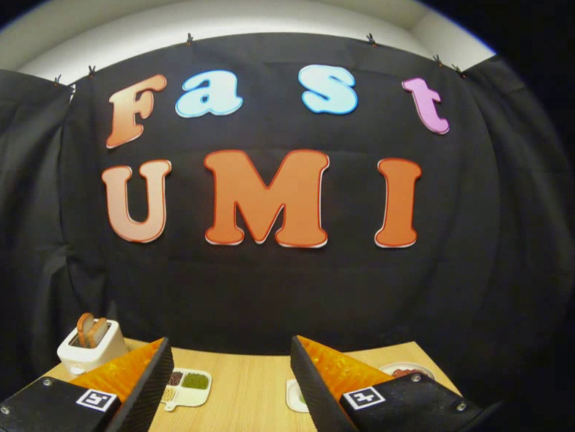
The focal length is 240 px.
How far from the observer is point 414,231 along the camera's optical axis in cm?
66.0

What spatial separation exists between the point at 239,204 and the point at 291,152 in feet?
0.734

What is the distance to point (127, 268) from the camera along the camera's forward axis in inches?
27.70

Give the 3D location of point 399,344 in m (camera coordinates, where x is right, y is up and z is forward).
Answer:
(0.441, -0.497, 0.684)

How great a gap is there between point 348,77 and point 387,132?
0.789 feet

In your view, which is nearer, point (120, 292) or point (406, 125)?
point (406, 125)

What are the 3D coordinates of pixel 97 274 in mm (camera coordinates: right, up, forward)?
(-766, -262, 729)

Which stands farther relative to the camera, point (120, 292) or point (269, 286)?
point (120, 292)

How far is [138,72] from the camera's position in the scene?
652mm

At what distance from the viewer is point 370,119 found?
0.647 m

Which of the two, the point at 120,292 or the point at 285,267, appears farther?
the point at 120,292

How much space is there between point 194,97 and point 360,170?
0.570 m

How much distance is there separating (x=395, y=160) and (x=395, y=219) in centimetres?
19.5

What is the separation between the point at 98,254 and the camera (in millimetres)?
720

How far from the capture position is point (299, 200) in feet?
2.164

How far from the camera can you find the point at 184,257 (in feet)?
2.247

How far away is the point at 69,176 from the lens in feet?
2.129
